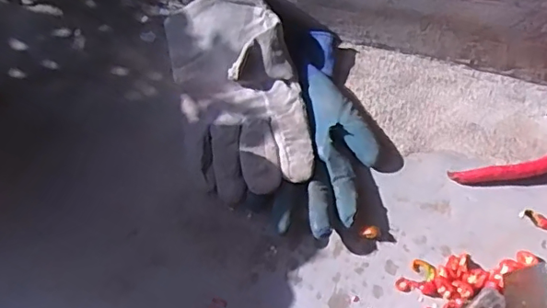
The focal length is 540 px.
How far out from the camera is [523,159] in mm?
528

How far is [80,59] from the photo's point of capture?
24.56 inches

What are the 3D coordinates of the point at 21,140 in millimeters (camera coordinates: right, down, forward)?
(-269, -15, 581)

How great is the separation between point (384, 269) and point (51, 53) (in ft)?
1.462

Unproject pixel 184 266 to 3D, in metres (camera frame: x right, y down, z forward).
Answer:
(-0.084, 0.106, 0.515)

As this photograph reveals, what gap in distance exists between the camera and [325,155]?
52.0 centimetres

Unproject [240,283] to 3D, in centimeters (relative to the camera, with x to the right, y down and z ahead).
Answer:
(-3.0, 11.9, 50.1)

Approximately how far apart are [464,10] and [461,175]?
0.155 m

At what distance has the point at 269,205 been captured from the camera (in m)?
0.522

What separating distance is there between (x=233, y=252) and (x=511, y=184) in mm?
274

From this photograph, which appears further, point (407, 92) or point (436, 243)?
point (407, 92)

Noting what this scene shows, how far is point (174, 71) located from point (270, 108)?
0.395ft

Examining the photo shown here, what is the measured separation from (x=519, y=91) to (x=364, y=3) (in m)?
0.187

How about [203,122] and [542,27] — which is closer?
[542,27]

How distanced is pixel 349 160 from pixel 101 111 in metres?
0.280

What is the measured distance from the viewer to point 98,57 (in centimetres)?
62.5

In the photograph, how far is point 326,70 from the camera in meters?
0.565

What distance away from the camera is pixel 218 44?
583mm

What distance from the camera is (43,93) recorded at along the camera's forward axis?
1.998ft

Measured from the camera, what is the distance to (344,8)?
54.8cm
